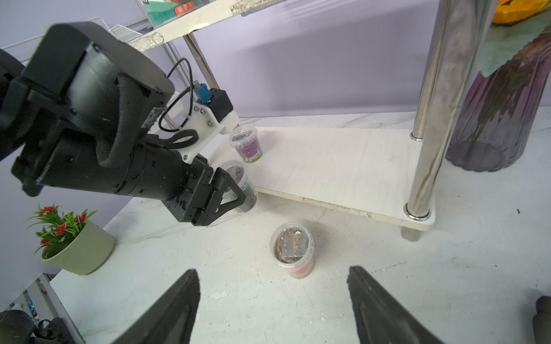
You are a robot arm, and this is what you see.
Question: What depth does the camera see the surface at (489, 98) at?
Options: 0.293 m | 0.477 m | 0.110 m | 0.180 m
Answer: 0.293 m

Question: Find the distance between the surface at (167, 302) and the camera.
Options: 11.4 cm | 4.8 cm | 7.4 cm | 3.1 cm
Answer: 7.4 cm

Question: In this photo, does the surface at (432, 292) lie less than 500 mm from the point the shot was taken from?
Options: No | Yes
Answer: Yes

